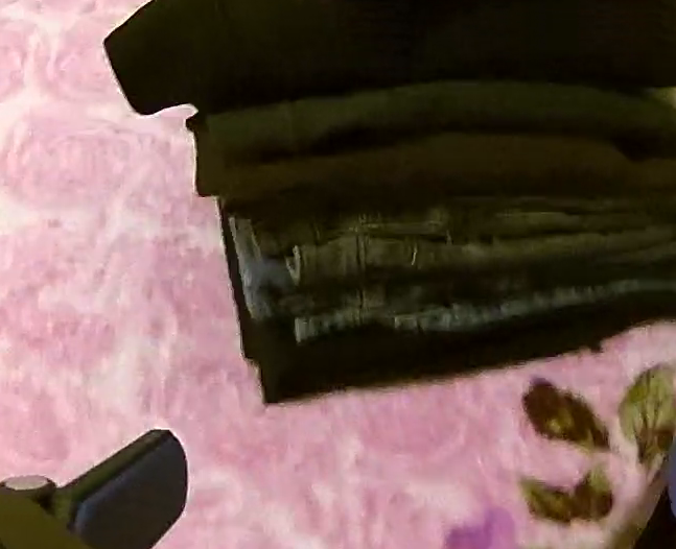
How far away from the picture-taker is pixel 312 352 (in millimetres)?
510

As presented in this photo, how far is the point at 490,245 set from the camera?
0.493 metres

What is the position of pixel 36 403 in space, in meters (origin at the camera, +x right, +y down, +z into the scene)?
(-0.216, 0.092, 0.519)

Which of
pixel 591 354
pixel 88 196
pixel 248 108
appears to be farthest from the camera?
pixel 88 196

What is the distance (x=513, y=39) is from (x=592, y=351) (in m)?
0.239

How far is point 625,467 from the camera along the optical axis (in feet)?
1.606

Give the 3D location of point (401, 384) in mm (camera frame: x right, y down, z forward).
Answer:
(43, 76, 532)

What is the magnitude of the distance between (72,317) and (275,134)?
24.0cm

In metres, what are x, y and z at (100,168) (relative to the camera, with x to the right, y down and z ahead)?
(-0.213, -0.092, 0.667)

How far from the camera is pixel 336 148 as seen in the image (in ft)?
1.496

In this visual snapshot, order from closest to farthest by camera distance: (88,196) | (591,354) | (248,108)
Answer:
(248,108) < (591,354) < (88,196)

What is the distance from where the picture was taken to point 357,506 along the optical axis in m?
0.476

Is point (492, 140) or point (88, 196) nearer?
point (492, 140)

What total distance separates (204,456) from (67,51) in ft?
1.616

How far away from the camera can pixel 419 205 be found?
489 millimetres

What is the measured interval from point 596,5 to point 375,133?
156 mm

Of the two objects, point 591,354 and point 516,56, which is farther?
point 591,354

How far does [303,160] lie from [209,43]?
90mm

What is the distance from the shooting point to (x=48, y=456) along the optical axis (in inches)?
19.39

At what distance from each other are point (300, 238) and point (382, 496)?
171 millimetres

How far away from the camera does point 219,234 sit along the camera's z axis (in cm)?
62.3

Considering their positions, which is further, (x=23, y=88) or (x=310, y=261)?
(x=23, y=88)

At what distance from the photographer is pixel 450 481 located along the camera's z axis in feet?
1.588
